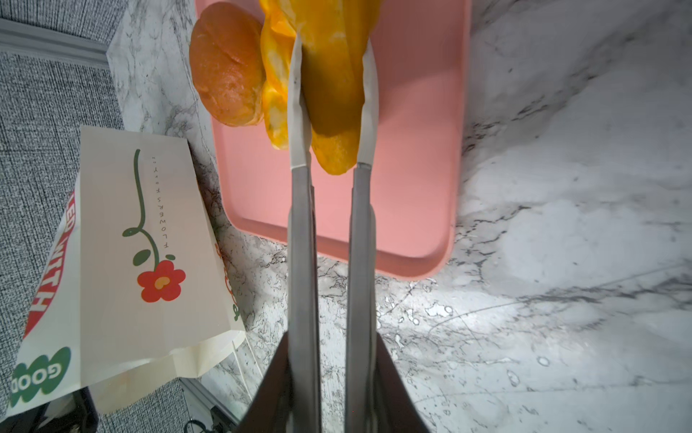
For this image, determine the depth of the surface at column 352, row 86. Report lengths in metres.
Approximately 0.110 metres
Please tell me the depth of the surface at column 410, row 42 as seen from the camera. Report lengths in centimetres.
Approximately 14.9 centimetres
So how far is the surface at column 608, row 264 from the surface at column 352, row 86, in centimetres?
Approximately 14.7 centimetres
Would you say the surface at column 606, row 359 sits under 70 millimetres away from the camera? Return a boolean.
False
